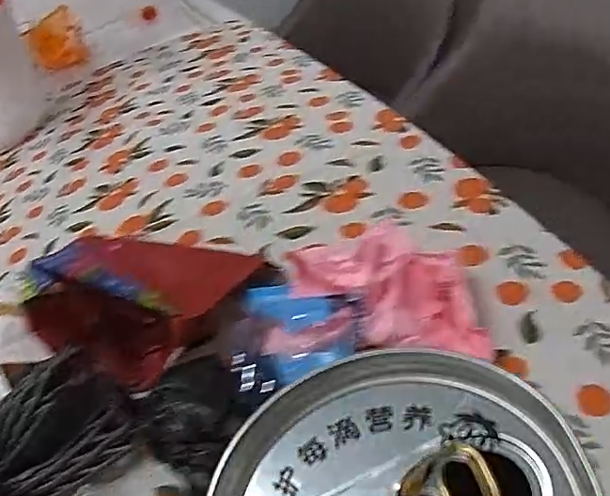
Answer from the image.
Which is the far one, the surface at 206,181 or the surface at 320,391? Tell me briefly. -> The surface at 206,181, by depth.
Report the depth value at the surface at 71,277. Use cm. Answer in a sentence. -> Its depth is about 30.7cm.
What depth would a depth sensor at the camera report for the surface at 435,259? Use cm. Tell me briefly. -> Somewhere near 32.4cm.
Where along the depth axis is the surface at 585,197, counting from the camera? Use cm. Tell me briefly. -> Roughly 84.3cm from the viewpoint.
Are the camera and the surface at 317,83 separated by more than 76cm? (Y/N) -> N
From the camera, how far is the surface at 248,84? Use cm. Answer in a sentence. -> It's roughly 64.5cm from the lens.
